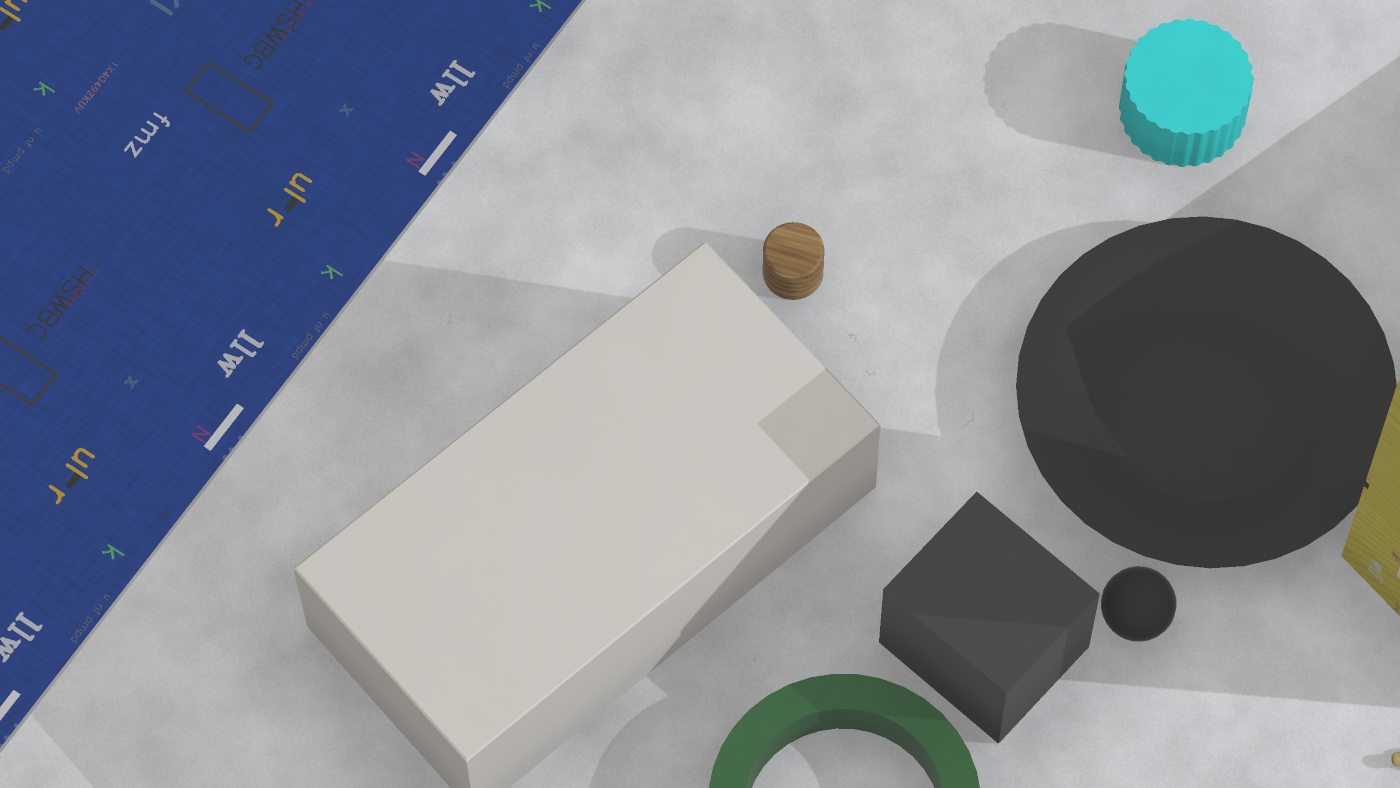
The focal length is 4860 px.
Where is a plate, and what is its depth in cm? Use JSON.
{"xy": [1205, 391], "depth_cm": 194.1}
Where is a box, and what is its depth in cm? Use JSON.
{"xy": [590, 525], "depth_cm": 185.3}
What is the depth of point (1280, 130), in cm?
199.0
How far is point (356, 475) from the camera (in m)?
1.934
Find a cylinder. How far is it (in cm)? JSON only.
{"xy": [793, 261], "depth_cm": 194.3}
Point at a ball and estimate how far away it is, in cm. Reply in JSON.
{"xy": [1138, 603], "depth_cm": 188.1}
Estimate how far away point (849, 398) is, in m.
1.873
